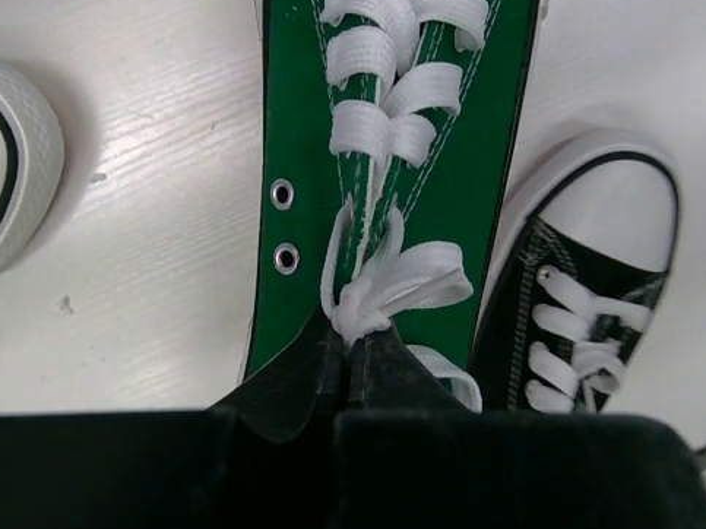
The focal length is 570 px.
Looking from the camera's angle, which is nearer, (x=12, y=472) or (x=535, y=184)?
(x=12, y=472)

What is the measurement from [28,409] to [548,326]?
26.2 centimetres

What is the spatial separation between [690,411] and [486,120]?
10.17 inches

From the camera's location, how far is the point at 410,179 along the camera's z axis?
0.469 feet

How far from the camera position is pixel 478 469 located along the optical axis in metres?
0.03

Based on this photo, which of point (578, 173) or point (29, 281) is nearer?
point (578, 173)

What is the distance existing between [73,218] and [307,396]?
23.6 centimetres

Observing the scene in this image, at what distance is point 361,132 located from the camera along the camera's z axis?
13.2 cm

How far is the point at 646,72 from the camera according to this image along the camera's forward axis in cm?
26.6

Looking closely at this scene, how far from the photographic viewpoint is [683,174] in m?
0.28

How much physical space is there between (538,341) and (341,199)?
0.14 metres

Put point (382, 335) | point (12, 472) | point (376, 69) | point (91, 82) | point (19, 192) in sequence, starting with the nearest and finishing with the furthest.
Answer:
point (12, 472) → point (382, 335) → point (376, 69) → point (19, 192) → point (91, 82)

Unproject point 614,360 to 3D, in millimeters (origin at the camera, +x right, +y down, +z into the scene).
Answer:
(113, 41, 242)

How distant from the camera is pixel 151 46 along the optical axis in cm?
25.8

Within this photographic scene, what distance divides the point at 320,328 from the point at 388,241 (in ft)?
0.10

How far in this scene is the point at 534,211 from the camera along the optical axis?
0.25m

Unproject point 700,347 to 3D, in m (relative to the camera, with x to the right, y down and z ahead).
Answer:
(0.191, 0.045, 0.305)

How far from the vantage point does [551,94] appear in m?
0.27

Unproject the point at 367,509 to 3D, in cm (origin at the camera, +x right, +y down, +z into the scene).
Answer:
(0.1, 1.3, 3.2)

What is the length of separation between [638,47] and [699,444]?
22.6cm

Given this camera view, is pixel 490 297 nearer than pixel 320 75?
No

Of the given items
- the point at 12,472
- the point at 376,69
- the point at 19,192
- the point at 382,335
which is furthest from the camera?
the point at 19,192

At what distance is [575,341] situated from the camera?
0.24 meters
